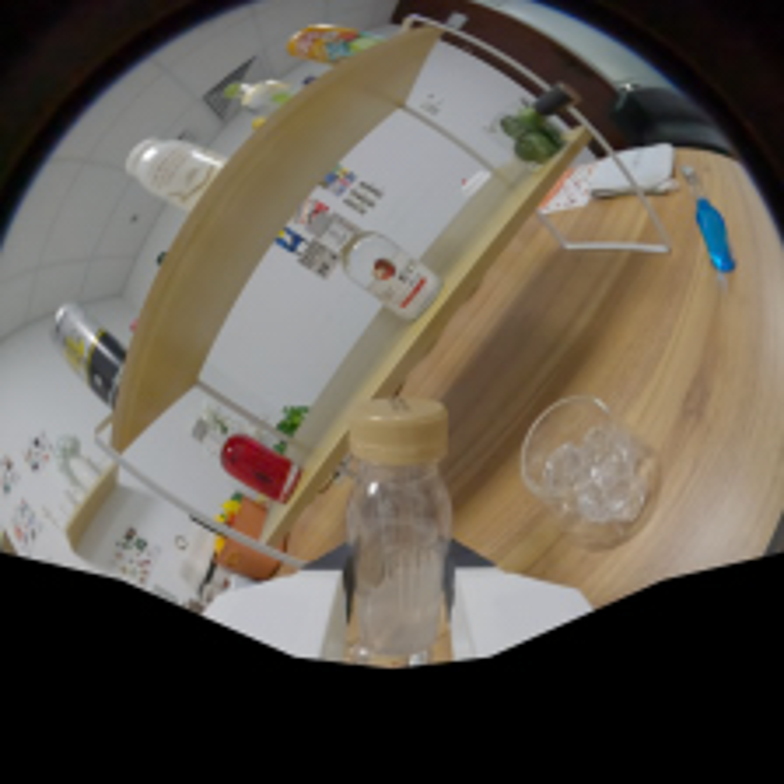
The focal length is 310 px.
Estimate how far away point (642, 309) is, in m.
0.21
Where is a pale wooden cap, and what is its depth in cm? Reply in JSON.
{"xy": [390, 432], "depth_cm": 8.7}
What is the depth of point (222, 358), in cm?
192.3
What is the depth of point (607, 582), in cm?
12.7
